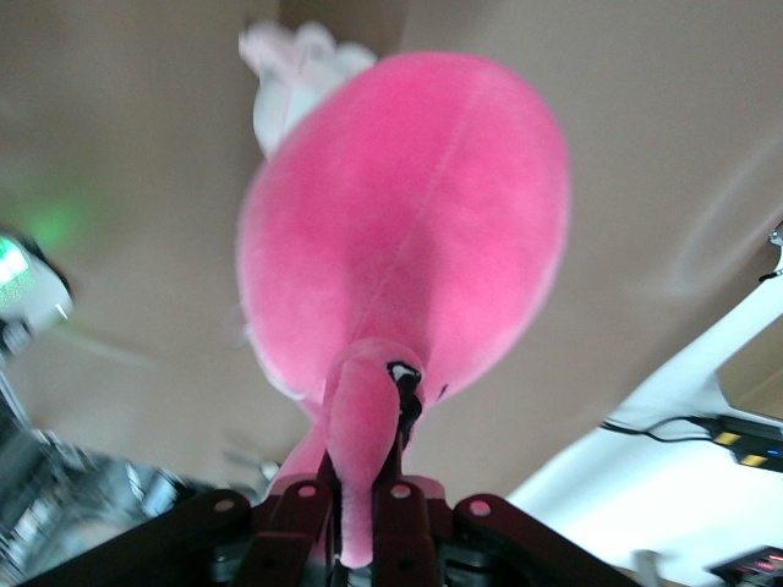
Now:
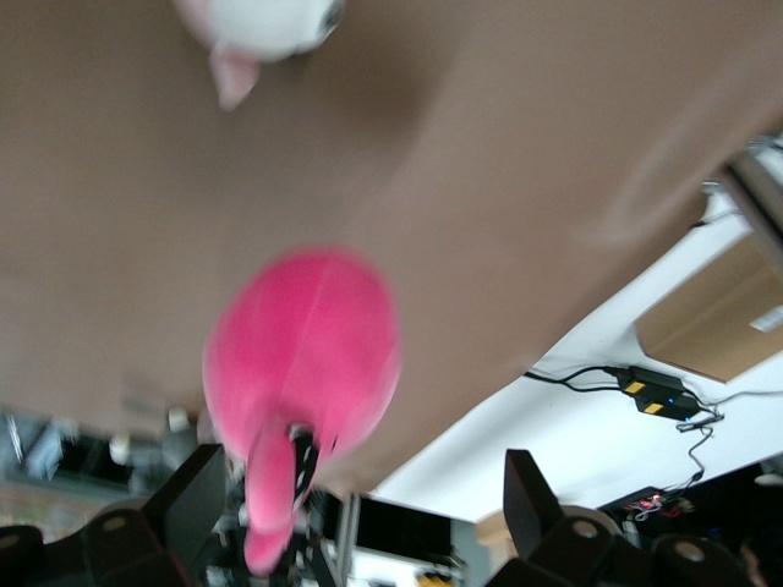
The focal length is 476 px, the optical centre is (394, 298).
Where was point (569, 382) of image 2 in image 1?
[652, 432]
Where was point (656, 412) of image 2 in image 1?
[756, 464]
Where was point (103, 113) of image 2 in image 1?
[207, 217]
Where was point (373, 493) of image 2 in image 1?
hidden
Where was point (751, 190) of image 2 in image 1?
out of view
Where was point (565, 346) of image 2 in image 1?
[643, 396]
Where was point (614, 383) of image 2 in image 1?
[703, 433]
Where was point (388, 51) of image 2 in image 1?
hidden
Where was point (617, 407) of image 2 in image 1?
[710, 459]
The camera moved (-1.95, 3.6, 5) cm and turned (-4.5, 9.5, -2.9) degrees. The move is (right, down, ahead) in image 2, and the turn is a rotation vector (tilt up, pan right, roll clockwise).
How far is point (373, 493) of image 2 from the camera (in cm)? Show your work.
Same point in image 1: hidden, so can't triangulate
Depth by eye ≈ 128.6 cm
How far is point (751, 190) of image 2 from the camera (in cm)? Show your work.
Same point in image 1: out of view, so can't triangulate
Depth by eye ≈ 52.5 cm
